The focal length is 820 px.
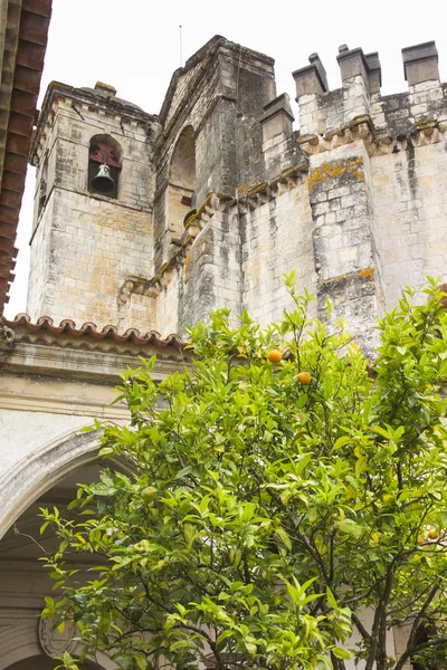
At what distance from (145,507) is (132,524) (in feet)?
0.53

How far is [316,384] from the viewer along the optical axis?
4719 millimetres

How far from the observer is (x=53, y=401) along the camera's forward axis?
6.95 m

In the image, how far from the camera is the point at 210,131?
12812mm

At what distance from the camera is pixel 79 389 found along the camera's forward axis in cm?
706

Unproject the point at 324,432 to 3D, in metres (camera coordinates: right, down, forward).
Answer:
(0.58, 0.56, 4.65)

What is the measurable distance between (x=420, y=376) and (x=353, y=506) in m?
0.76

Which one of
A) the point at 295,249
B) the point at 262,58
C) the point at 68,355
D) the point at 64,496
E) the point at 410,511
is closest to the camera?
the point at 410,511

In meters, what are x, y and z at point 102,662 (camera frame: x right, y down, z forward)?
(-1.26, 3.41, 8.47)

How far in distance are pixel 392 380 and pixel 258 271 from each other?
7.26 metres

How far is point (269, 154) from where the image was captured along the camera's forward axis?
11.8m

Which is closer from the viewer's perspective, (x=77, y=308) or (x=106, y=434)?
(x=106, y=434)

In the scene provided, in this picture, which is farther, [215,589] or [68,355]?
[68,355]

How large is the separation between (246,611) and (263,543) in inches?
13.6

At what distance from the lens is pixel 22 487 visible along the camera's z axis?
660 centimetres

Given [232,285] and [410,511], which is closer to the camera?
[410,511]

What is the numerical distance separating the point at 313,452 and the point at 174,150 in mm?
11309

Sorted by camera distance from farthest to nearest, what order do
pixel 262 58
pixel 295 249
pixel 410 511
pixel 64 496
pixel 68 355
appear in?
pixel 262 58, pixel 295 249, pixel 64 496, pixel 68 355, pixel 410 511

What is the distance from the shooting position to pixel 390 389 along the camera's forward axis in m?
4.25

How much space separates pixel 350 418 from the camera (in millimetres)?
4574

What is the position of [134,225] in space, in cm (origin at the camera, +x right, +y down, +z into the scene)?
(-164, -204, 1509)

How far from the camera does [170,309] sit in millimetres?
12922

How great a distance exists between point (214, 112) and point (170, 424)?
9.23 m
